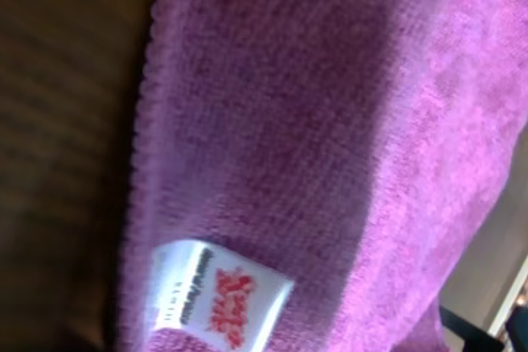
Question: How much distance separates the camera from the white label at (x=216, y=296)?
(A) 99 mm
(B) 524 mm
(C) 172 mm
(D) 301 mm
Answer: A

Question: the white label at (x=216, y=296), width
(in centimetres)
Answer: 1.9 cm.

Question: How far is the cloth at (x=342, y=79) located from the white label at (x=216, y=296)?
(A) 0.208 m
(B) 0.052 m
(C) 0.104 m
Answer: B

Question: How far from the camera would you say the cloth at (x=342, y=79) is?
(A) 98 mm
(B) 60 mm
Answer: A

